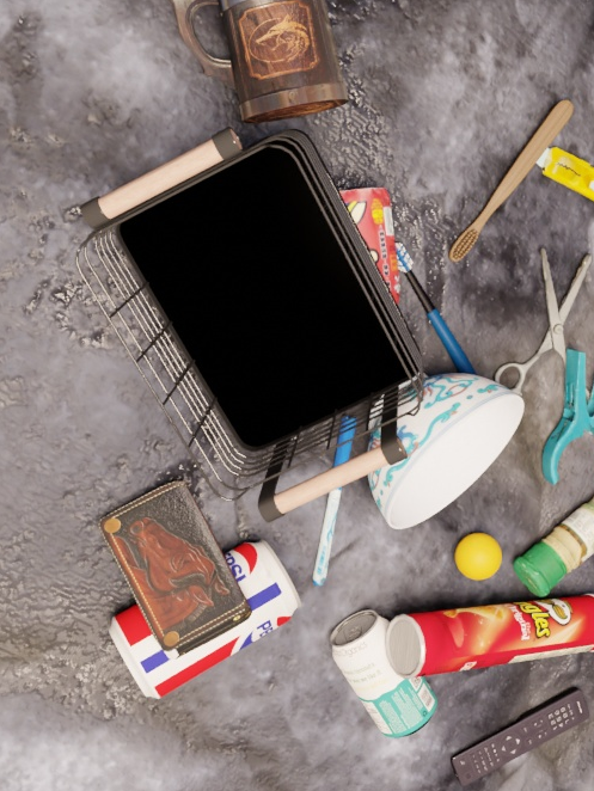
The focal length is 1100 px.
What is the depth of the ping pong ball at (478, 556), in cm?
93.9
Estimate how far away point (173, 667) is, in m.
0.802
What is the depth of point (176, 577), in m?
0.799
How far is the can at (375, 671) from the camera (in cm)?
91.0
